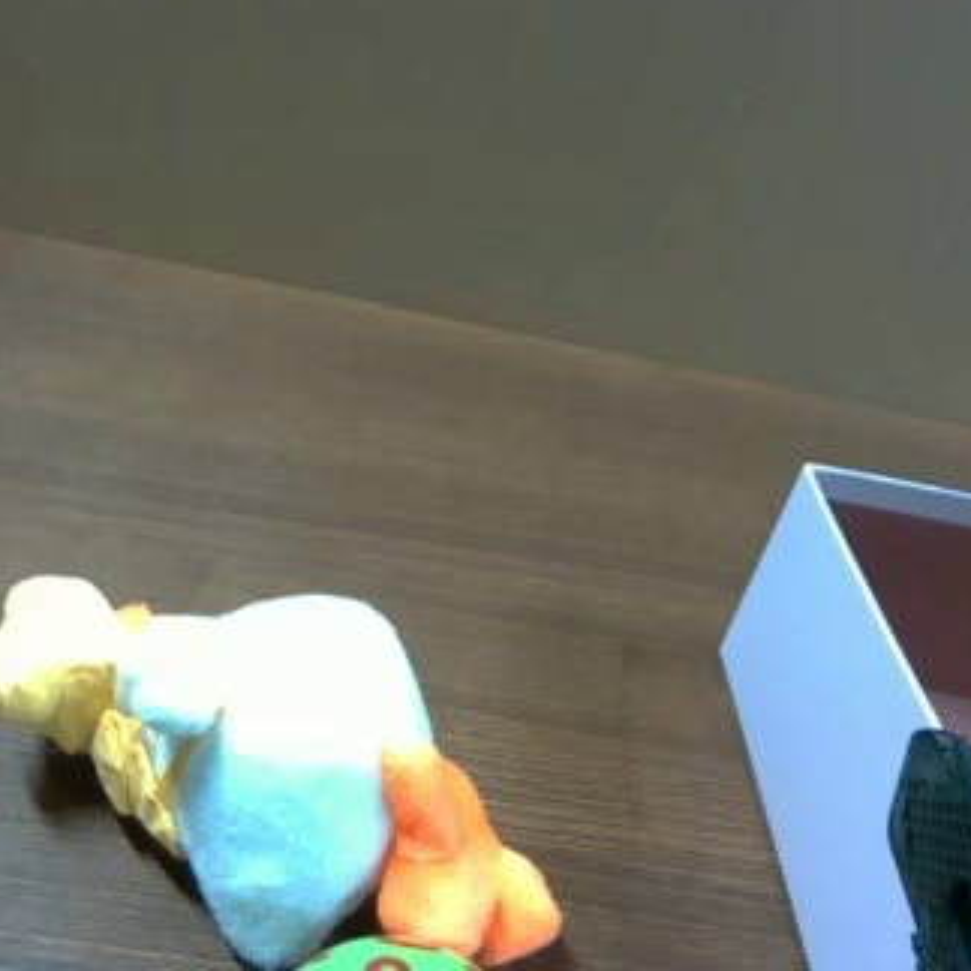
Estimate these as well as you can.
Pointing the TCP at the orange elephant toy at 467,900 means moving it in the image down.
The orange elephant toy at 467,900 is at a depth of 9.5 inches.
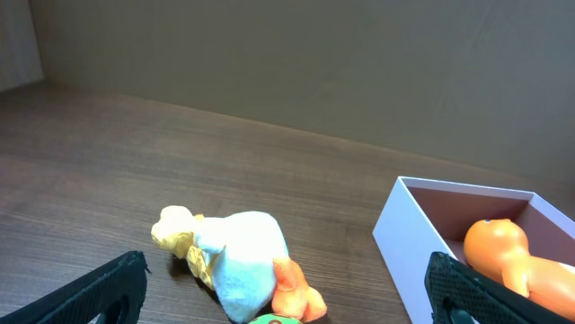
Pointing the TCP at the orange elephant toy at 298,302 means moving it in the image down.
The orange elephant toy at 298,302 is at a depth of 9.5 inches.
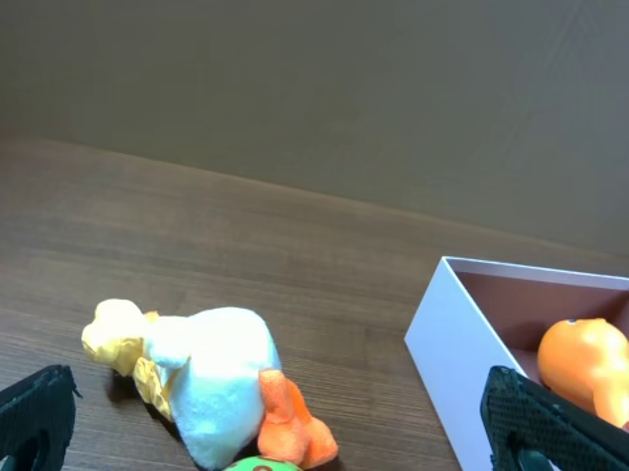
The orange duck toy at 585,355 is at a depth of 12.8 inches.
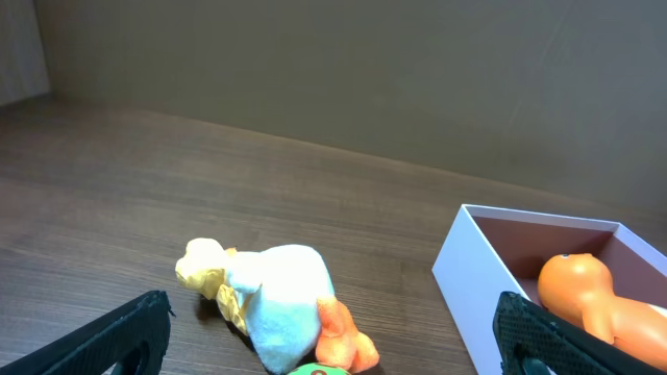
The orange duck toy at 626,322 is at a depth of 11.1 inches.
